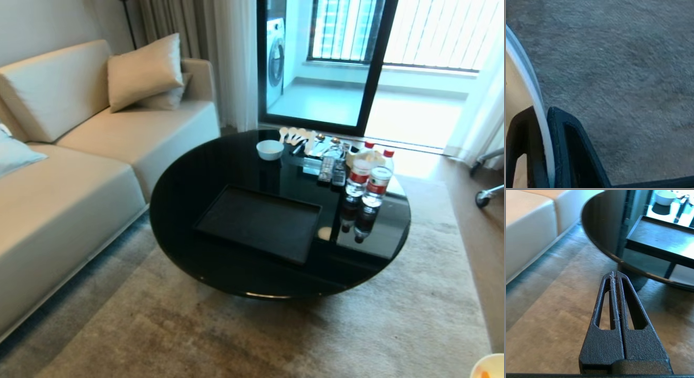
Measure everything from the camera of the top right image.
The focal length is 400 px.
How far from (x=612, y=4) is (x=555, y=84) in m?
0.176

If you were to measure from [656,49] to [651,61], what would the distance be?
0.022 m

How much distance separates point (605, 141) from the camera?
2.655 feet

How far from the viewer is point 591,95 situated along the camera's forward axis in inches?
31.08

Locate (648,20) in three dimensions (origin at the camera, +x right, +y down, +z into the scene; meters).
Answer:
(0.080, -0.128, 0.761)

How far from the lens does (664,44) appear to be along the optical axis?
77.1 centimetres

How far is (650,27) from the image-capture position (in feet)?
2.507

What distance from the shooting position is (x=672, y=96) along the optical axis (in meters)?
0.792

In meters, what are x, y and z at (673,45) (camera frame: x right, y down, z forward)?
(0.123, -0.084, 0.772)

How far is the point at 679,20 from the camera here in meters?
0.761

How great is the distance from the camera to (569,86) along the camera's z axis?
784 mm

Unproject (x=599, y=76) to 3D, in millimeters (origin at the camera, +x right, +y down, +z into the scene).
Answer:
(-6, -33, 781)

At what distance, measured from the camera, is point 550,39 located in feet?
2.502

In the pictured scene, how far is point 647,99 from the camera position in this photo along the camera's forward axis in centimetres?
79.3
